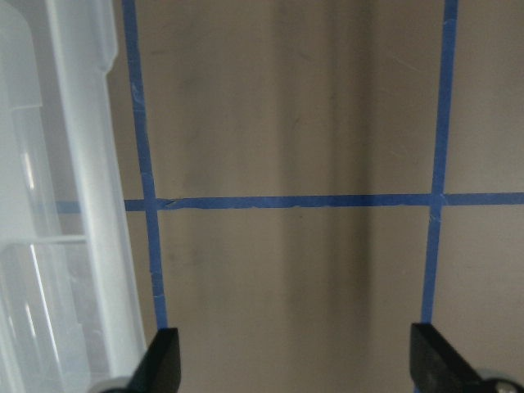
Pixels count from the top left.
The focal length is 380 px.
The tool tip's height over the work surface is 16cm.
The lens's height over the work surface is 30cm.
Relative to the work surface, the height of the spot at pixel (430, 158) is 0cm.
